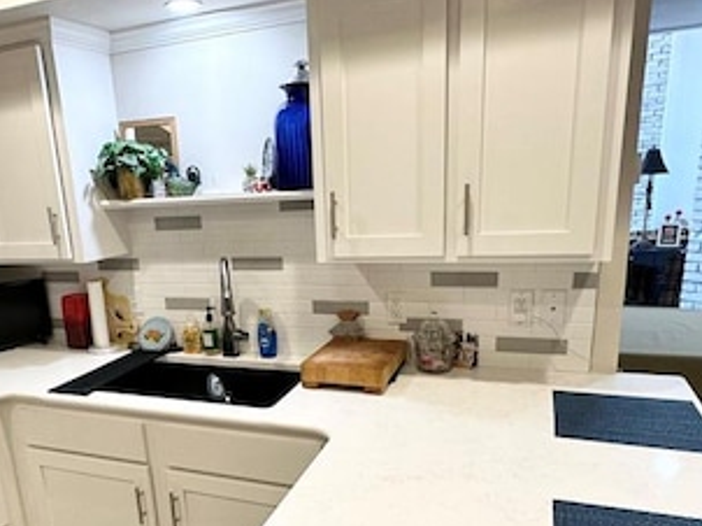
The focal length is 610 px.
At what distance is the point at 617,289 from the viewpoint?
2019 millimetres

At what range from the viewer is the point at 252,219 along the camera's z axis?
2.35 m

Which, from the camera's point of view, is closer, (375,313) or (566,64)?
(566,64)

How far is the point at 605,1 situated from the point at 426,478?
1.23 meters

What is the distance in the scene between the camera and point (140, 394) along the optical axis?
6.68 feet

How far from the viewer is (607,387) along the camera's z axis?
197 cm

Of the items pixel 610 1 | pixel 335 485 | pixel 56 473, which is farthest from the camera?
pixel 56 473

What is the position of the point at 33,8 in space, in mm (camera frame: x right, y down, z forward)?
(-1055, -819, 2020)

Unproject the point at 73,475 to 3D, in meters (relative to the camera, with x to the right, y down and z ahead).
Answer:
(-1.00, 0.76, 1.98)

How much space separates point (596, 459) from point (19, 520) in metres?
2.00

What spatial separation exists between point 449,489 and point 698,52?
245 inches

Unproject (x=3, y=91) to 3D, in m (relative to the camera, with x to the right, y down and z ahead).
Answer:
(-1.32, -0.63, 2.25)

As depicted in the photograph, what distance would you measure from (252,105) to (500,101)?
38.7 inches

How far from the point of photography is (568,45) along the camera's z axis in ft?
5.60

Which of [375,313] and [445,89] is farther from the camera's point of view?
[375,313]

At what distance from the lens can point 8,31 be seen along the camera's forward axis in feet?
7.21

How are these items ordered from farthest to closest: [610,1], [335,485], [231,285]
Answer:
[231,285] → [610,1] → [335,485]

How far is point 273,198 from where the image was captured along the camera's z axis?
2.09 metres

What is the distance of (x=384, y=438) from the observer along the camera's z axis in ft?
5.17

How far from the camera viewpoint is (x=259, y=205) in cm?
234

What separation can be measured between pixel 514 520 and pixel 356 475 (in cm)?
36

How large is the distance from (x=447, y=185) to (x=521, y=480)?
2.77ft

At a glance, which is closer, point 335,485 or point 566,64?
point 335,485
